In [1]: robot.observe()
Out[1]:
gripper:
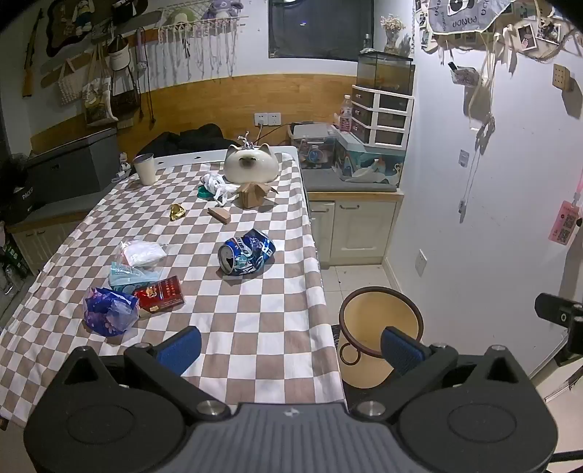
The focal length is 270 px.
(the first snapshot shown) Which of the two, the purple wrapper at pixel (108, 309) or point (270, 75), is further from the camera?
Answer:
Point (270, 75).
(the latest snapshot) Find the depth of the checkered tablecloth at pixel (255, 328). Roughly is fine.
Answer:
41 cm.
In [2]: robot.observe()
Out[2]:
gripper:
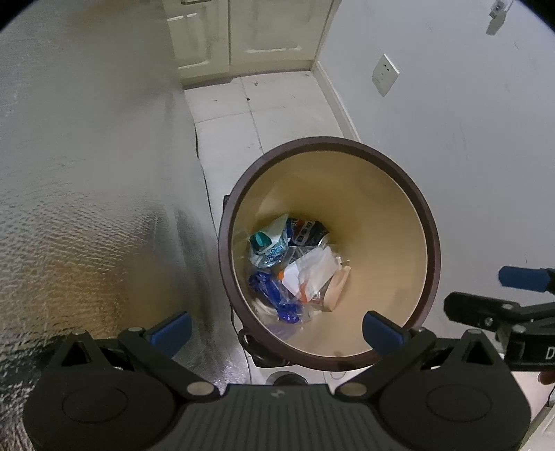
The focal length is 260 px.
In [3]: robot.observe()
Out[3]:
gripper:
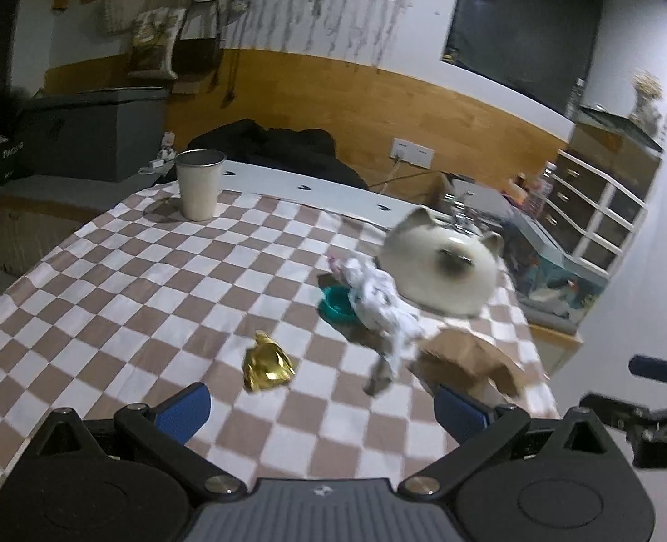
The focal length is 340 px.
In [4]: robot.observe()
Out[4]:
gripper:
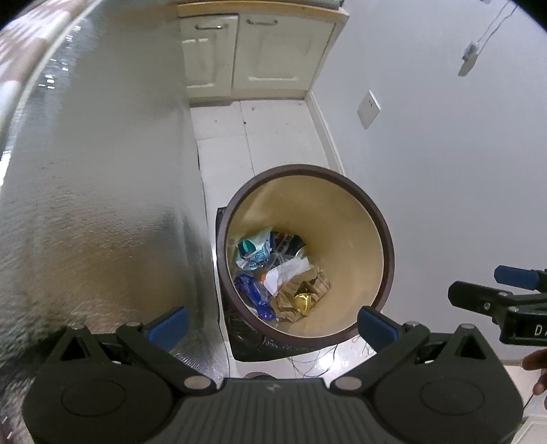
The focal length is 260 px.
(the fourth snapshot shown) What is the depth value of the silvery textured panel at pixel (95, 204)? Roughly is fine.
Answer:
13 cm.
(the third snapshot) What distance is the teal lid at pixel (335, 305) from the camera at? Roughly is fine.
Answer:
40 cm.
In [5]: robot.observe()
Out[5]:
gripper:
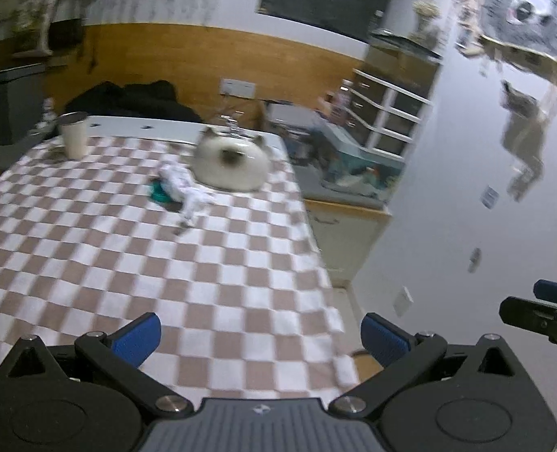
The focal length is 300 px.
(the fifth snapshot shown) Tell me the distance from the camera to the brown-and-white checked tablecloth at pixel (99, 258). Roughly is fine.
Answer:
40 cm.
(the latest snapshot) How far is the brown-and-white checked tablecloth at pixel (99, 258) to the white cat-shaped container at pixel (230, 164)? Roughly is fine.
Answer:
32 cm.
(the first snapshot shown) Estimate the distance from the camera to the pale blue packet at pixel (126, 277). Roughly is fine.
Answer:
42 cm.
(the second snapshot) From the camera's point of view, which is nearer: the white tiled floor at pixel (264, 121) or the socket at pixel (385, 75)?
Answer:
The socket.
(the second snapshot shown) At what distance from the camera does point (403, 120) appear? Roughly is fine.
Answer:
55 cm.
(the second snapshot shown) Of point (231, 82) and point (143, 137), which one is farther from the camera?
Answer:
Point (231, 82).
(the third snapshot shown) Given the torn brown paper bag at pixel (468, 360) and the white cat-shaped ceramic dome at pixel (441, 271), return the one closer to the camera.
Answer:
The torn brown paper bag.
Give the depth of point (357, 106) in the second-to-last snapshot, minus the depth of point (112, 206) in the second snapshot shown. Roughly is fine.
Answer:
55 cm.
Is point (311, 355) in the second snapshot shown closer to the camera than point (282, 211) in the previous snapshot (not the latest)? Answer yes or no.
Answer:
Yes.
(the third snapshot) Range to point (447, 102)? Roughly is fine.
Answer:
119 cm.
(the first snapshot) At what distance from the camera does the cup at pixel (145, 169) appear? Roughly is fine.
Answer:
82 cm.
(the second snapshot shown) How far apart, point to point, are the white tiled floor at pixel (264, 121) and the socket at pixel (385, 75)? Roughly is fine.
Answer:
46 cm.
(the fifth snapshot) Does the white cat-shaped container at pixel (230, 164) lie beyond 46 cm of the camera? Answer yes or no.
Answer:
Yes.
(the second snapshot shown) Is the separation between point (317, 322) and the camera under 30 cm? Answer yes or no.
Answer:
No.
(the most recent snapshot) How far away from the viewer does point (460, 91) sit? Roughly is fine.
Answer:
87 cm.
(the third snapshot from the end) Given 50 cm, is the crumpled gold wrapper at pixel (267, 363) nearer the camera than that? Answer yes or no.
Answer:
Yes.
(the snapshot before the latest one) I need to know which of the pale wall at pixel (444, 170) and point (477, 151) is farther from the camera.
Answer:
The pale wall at pixel (444, 170).
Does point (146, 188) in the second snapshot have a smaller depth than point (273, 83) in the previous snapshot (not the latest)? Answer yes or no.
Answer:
Yes.
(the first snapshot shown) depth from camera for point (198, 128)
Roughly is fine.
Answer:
158 cm.
